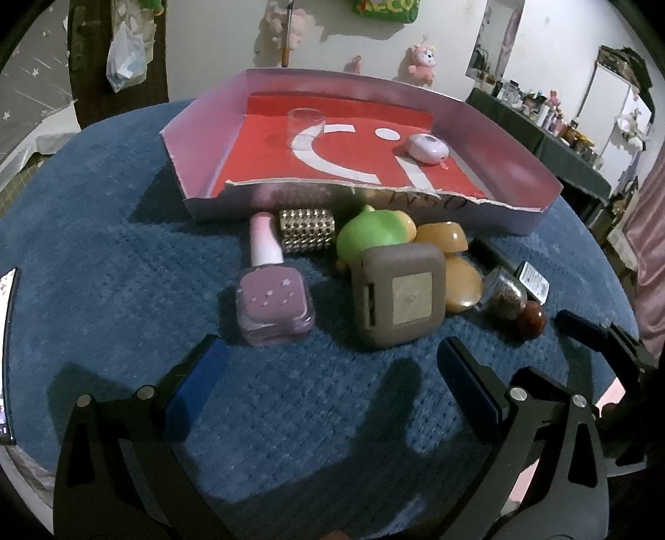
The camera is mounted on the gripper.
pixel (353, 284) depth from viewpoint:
12.0 cm
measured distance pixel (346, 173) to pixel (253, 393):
18.8 cm
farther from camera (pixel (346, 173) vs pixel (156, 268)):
pixel (346, 173)
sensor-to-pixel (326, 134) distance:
27.0 cm
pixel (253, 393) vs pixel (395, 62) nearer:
pixel (253, 393)
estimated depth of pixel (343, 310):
13.4 cm
